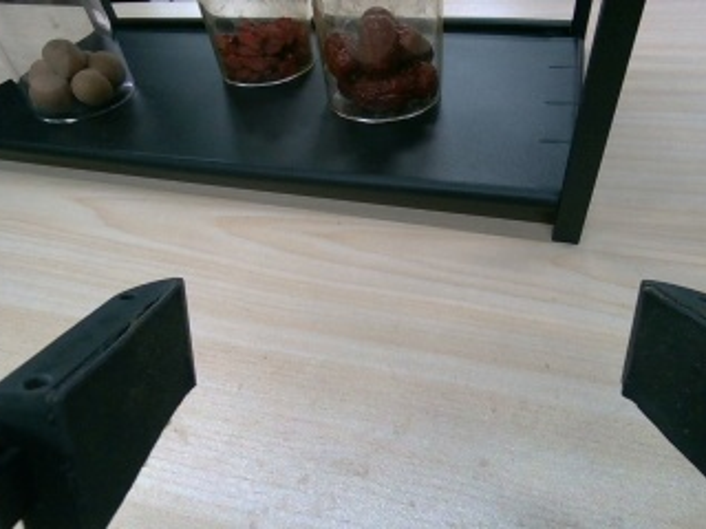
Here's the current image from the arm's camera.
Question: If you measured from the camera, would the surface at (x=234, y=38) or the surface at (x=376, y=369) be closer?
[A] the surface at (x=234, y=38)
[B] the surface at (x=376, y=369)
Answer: B

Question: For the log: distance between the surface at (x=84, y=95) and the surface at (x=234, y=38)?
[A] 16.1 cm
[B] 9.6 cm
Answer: B

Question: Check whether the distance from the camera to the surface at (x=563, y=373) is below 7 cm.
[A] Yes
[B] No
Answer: B

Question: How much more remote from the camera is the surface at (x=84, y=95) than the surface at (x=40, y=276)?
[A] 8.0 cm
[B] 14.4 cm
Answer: A

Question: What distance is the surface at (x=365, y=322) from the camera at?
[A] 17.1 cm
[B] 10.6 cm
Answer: A

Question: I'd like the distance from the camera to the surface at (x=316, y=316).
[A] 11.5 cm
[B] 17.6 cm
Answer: B

